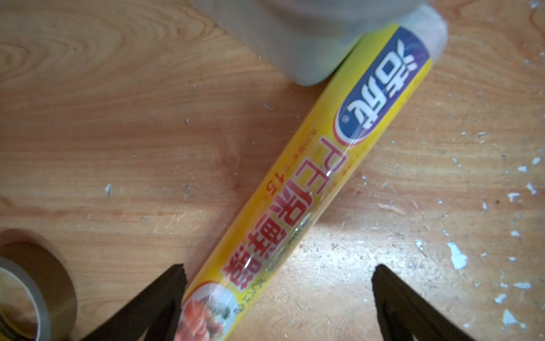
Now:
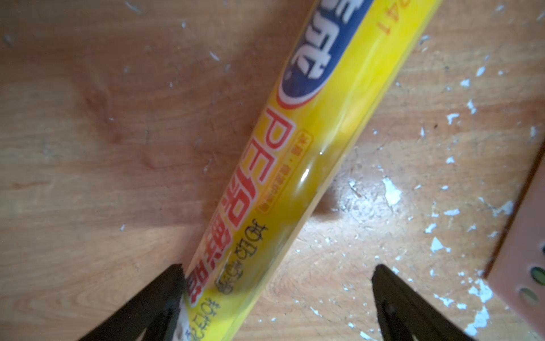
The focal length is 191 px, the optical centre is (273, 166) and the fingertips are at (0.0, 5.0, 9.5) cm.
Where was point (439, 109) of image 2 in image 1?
[500, 188]
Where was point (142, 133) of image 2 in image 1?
[254, 185]
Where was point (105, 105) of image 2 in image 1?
[234, 164]
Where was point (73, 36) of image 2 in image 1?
[225, 121]
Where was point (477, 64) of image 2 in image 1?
[532, 155]
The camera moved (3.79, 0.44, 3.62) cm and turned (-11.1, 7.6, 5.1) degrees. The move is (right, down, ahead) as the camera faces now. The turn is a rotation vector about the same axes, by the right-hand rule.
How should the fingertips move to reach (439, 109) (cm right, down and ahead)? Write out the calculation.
Match in image 1: (500, 188)
Lens distortion: small, but non-square pixels can throw off triangulation
Depth ≈ 10.3 cm
Right of the camera ≈ 9.0 cm
Down from the camera ≈ -2.9 cm
Offset = (right, down, depth) - fingertips = (9.0, -2.9, 10.3) - (0.0, 5.0, 9.5) = (9.0, -7.9, 0.8) cm
Is that point where the fingertips would close? no
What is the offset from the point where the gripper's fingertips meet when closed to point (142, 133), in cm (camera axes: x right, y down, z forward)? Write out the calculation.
Match in image 1: (254, 185)
Lens distortion: small
Without the rotation = (254, 185) rotated by (11.1, -7.6, -5.1) degrees = (228, 151)
Disparity in x = 228 - 142 = 86 px
Pixels from centre = 228 - 273 = -45 px
Depth = (focal length × move right - pixels from centre × move ahead) / disparity = (191 × 3.79 - (-45) × 3.62) / 86 = (723.89 - (-162.9)) / 86 = 886.79 / 86 = 10.3 cm
Right of the camera = (x - centre x) × depth / focal length = (142 - 273) × 10.3 / 191 = -7.1 cm
Down from the camera = (y - centre y) × depth / focal length = (133 - 166) × 10.3 / 191 = -1.8 cm
Offset = (right, down, depth) - fingertips = (-7.1, -1.8, 10.3) - (0.0, 5.0, 9.5) = (-7.1, -6.8, 0.8) cm
Is that point where the fingertips would close? no
